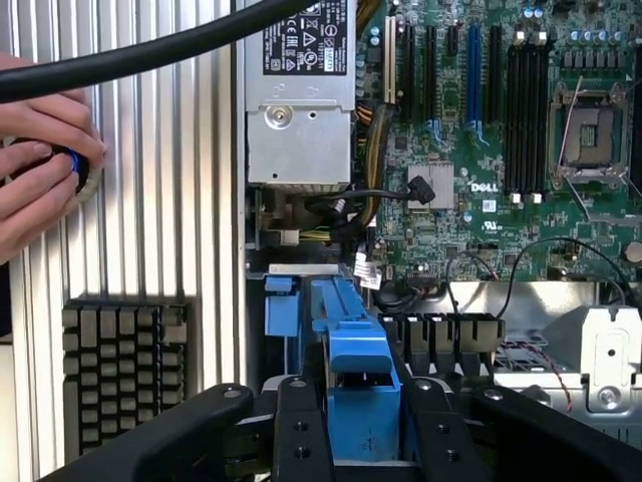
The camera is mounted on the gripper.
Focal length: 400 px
Query: How far away does the surface at x=290, y=369 sit from the point where this was shot?
Result: 289 mm
Query: Checking: how far is the surface at x=418, y=72 from my camera right now?
Result: 379 mm
Query: Along the viewing direction, how far away is the surface at x=84, y=292?
Result: 419 mm
